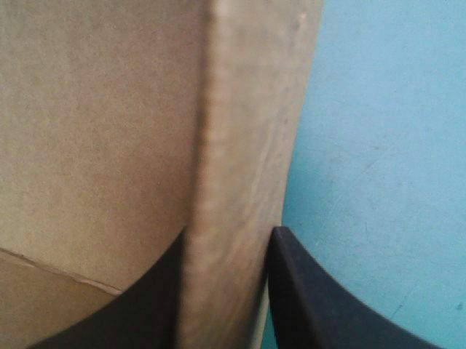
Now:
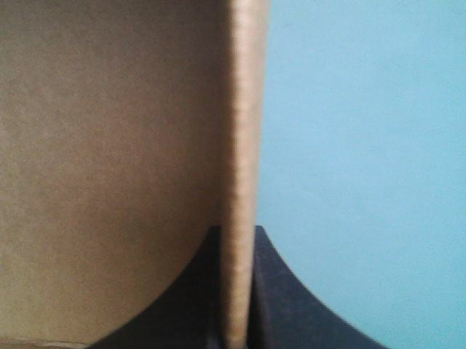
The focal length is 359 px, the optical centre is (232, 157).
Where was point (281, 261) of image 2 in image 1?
on the gripper
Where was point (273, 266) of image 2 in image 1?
on the gripper
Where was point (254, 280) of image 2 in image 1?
on the gripper
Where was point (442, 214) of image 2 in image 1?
out of view
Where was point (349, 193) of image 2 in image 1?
out of view
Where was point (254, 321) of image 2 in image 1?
on the gripper
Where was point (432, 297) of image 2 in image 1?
out of view
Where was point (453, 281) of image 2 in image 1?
out of view
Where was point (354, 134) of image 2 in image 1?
out of view
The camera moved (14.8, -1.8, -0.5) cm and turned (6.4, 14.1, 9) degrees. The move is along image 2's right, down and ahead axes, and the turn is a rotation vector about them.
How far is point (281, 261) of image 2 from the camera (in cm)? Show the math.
Match in image 1: it moves with the camera, so can't triangulate
Depth by eye: about 9.3 cm
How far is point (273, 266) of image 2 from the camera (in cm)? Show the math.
Match in image 1: it moves with the camera, so can't triangulate
Depth by eye: about 9.2 cm
